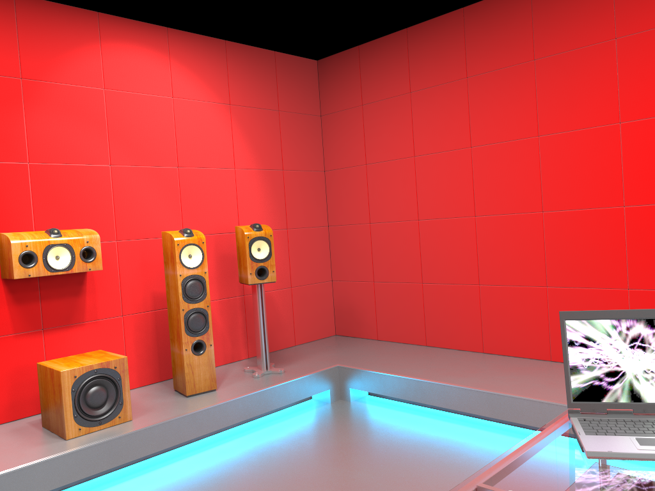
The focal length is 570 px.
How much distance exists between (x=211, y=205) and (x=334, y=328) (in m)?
1.69

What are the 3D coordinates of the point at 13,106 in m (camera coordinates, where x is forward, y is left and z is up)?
(3.32, 1.84, 0.82)

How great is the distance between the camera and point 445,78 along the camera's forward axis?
4201mm

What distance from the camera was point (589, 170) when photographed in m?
3.53

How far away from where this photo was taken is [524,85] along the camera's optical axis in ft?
12.4

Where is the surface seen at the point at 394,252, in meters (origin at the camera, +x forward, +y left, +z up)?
(4.65, -0.55, -0.06)

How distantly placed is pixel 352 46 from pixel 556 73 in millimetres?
1834

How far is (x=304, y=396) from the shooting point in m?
3.84

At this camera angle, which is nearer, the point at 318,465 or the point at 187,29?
the point at 318,465

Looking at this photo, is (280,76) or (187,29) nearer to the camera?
(187,29)

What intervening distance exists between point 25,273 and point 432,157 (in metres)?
2.86

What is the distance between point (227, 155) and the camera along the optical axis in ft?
14.4

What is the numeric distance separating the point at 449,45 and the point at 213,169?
77.9 inches

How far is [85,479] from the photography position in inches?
118

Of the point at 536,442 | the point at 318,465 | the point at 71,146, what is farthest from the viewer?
the point at 71,146

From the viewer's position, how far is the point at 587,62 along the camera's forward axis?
11.5 ft

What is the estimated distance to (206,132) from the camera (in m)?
4.26

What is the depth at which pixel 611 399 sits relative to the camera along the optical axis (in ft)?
4.93

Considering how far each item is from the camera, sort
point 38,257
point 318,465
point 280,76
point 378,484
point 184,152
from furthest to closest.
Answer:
point 280,76 > point 184,152 > point 38,257 > point 318,465 > point 378,484

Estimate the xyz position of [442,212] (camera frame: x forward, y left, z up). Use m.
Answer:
(4.30, -0.88, 0.25)

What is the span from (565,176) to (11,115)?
11.2 ft

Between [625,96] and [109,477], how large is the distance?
143 inches
